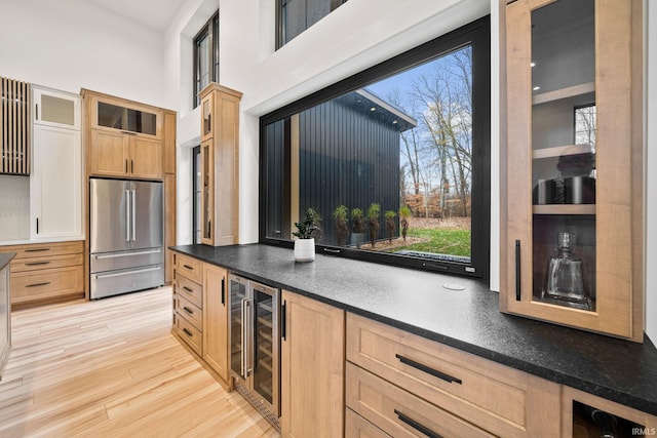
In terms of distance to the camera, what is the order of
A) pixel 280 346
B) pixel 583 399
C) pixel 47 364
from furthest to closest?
1. pixel 47 364
2. pixel 280 346
3. pixel 583 399

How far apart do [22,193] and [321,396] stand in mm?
4680

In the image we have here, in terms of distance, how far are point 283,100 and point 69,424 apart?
268 cm

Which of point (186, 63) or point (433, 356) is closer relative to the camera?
point (433, 356)

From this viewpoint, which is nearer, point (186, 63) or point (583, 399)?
point (583, 399)

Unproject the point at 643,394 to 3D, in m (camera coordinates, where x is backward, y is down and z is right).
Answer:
(-0.54, 0.35, 0.63)

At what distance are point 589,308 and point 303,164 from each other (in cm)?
221

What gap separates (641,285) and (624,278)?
0.04 meters

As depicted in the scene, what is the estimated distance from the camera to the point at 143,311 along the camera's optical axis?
3.23 m

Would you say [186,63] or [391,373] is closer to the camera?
[391,373]

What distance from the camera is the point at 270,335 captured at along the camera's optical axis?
1.50 metres

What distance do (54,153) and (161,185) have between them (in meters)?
1.20

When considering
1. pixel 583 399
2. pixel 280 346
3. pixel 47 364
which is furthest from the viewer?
pixel 47 364

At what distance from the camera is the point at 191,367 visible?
2086 mm

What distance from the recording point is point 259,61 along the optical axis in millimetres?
2596

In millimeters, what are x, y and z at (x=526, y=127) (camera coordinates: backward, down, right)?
(-897, -306, 661)

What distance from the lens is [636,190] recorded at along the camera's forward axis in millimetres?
719

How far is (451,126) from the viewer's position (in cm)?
157

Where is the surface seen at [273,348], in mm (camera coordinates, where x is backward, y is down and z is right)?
(-1407, 679, -288)

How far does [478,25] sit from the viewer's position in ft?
4.55

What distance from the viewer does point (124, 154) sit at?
3830mm

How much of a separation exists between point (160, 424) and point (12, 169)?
3657 mm

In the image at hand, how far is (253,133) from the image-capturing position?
2.90 metres
